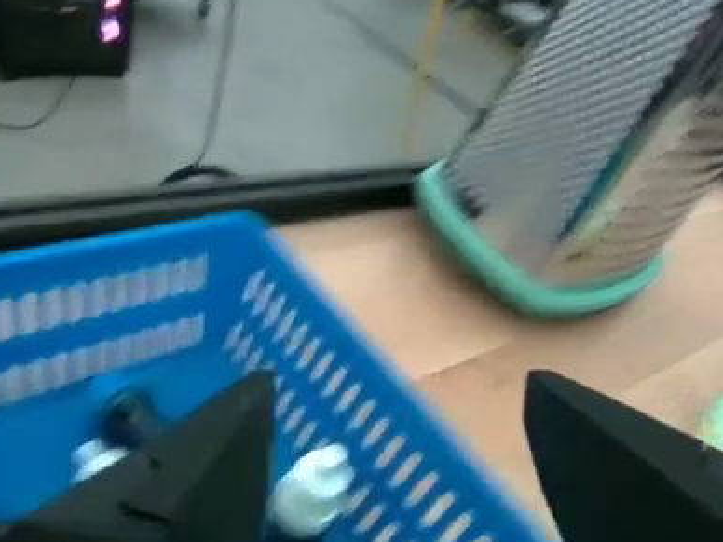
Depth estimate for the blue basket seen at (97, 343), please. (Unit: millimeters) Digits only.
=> 199
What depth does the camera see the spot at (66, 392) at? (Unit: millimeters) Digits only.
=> 199
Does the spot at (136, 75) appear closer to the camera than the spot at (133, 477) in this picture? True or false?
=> False
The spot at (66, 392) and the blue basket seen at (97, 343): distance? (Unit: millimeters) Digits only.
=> 20
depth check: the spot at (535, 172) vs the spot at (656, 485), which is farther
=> spot at (535, 172)
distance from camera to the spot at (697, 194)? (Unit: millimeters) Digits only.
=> 312
